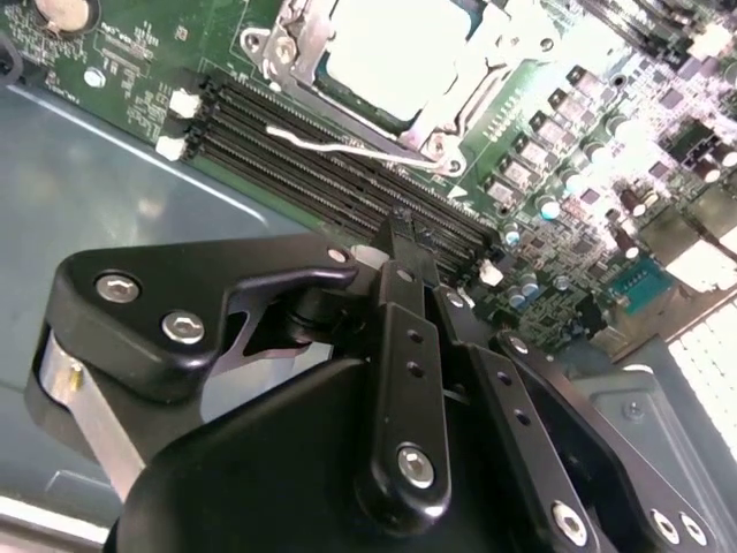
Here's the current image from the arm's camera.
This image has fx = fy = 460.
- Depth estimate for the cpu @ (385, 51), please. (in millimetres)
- 164mm
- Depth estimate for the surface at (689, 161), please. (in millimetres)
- 177mm
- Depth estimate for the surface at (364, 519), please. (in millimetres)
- 60mm
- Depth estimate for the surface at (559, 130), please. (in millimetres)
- 177mm
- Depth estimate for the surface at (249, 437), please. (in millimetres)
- 63mm
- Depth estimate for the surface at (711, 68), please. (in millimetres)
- 166mm
